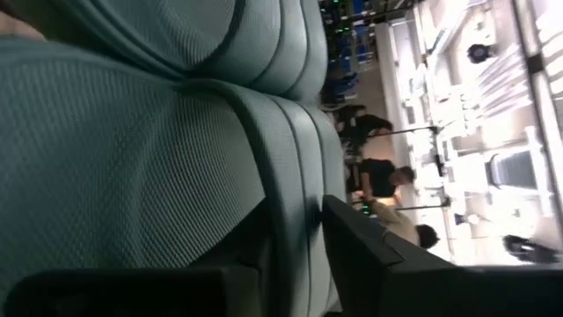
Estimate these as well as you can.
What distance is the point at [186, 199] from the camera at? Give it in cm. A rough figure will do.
It's roughly 10 cm from the lens.
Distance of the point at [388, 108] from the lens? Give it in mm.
It's about 4544 mm away.
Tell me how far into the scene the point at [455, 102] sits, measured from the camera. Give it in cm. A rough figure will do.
That's 412 cm.
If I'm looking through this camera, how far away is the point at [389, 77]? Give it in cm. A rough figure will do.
Roughly 456 cm from the viewpoint.
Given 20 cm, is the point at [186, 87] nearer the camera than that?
yes
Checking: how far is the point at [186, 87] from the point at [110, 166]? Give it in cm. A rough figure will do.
4 cm
